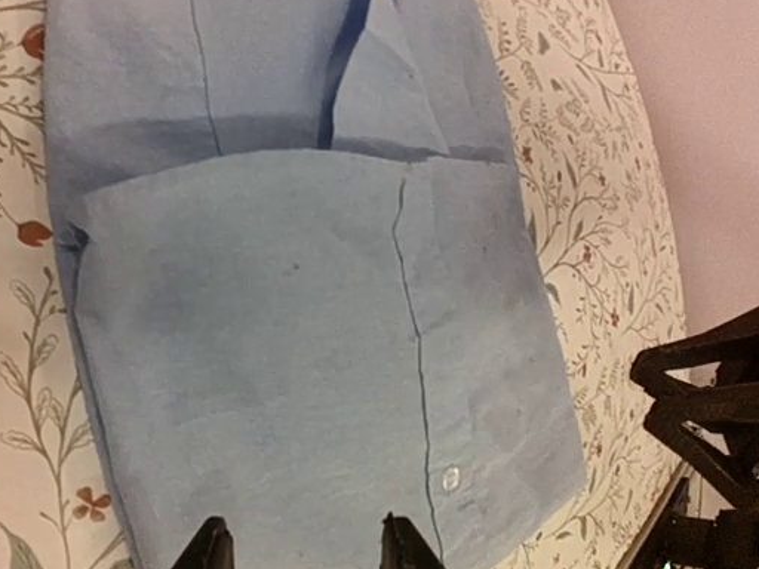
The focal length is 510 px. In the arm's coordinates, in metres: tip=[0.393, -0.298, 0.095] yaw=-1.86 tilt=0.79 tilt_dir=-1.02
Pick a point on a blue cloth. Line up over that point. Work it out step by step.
Blue cloth: at (319, 351)
Spot straight below the gripper: (182, 462)
Gap right in the picture: about 0.050 m
Gap up in the picture: about 0.037 m
Picture right, in the arm's axes = (cos(yaw), sin(yaw)) = (cos(-1.86), sin(-1.86)) = (-0.285, -0.958)
Picture up, in the arm's axes = (-sin(yaw), cos(yaw)) = (0.958, -0.285)
Move = gap right * picture right + gap up * picture up = 0.050 * (-0.285, -0.958) + 0.037 * (0.958, -0.285) = (0.021, -0.058) m
Goal = tip + move = (0.393, -0.298) + (0.021, -0.058) = (0.414, -0.356) m
Distance to move = sqrt(0.021^2 + (-0.058)^2) = 0.062 m
Lined up before moving (within 0.02 m)? 0.062 >= 0.02, so no
